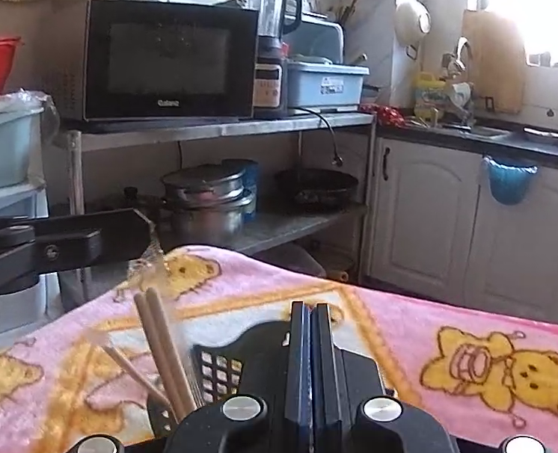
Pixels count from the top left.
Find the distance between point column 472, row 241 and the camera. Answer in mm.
1565

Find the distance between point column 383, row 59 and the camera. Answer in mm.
1902

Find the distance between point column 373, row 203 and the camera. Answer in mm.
1787

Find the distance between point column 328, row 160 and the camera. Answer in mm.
1917

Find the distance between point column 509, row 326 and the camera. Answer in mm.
637

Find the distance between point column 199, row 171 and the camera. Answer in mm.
1338

